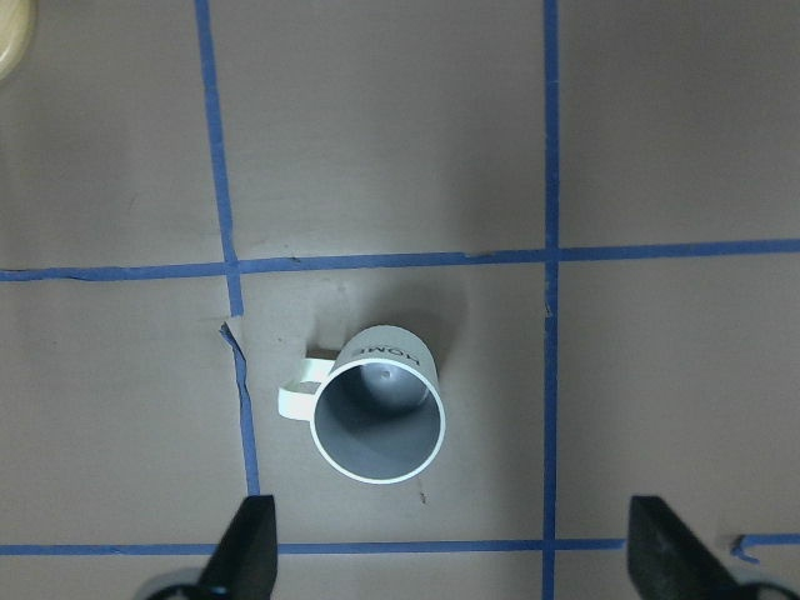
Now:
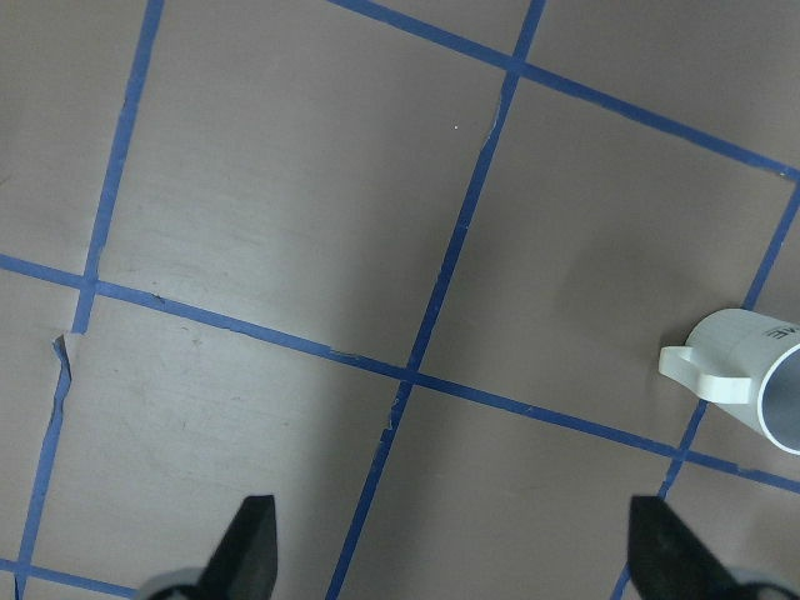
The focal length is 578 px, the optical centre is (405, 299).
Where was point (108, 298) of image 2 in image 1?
[251, 274]
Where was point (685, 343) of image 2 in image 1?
out of view
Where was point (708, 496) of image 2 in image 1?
out of view
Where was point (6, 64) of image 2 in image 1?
[100, 95]
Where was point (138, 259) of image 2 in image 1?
[264, 229]
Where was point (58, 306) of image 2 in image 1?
[213, 297]
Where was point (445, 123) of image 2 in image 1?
out of view
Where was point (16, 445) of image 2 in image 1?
[219, 435]
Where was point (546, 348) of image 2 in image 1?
[685, 176]
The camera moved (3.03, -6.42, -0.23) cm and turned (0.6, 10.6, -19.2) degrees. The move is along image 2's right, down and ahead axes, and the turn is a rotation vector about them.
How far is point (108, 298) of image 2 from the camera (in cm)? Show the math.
In image 1: (251, 274)
Lens distortion: small
With the camera's turn undone = (251, 274) rotated by (-0.6, -10.6, 19.2) degrees = (149, 207)
Disparity in y = 207 − 298 = -91 px
Pixels from centre = 207 − 299 = -92 px
Depth = (focal length × move down − pixels from centre × move ahead) ÷ disparity = (578 × (-6.42) − (-92) × (-0.23)) ÷ (-91) = (-3710.76 − 21.16) ÷ (-91) = -3731.92 ÷ (-91) = 41.0 cm
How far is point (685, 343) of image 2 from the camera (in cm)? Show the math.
In image 1: out of view, so can't triangulate
Estimated depth ≈ 46.2 cm
